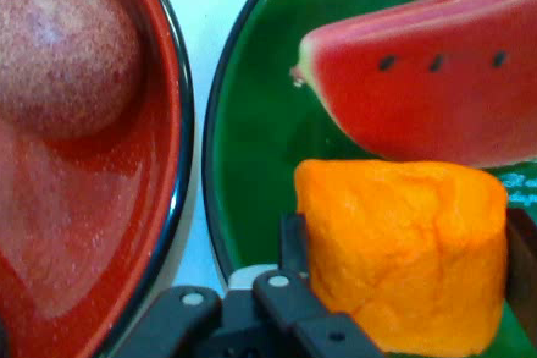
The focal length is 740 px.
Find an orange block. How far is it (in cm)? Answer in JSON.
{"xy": [407, 237], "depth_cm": 17.0}
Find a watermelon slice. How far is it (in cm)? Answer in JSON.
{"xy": [526, 64], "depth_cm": 21.9}
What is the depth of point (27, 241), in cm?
28.8
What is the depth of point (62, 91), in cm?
25.4
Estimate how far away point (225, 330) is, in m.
0.130
